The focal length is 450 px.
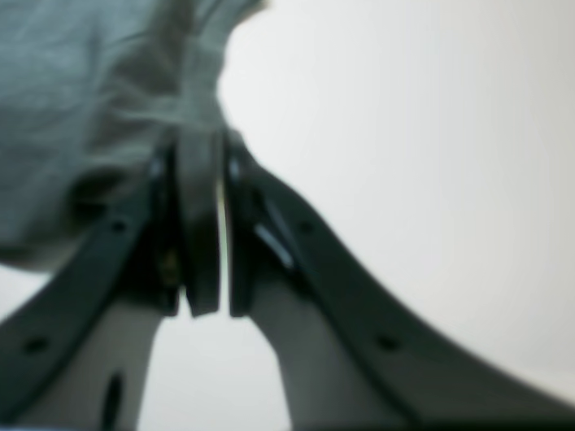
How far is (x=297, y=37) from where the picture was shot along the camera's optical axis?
0.956 ft

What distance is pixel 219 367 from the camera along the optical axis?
20.4cm

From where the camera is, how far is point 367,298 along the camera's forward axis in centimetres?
7.0

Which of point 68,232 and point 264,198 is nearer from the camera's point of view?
point 264,198

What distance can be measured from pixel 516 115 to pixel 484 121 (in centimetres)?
2.2

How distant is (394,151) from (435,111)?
42 millimetres

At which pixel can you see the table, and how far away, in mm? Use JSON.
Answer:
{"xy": [468, 142], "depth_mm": 281}

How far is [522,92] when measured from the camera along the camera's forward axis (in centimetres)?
30.3

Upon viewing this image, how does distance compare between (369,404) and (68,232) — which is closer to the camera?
(369,404)

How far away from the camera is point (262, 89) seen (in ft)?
0.88

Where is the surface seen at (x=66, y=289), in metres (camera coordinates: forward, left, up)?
(0.065, 0.034, -0.011)

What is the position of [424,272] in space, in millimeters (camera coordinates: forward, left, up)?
(243, -68, -29)

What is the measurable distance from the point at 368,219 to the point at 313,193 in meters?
0.03

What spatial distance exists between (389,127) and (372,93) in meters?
0.03

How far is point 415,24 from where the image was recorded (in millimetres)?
313

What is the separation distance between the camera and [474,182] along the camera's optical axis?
27.1 cm

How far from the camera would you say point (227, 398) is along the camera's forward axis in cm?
20.0

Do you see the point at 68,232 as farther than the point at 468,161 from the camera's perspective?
No
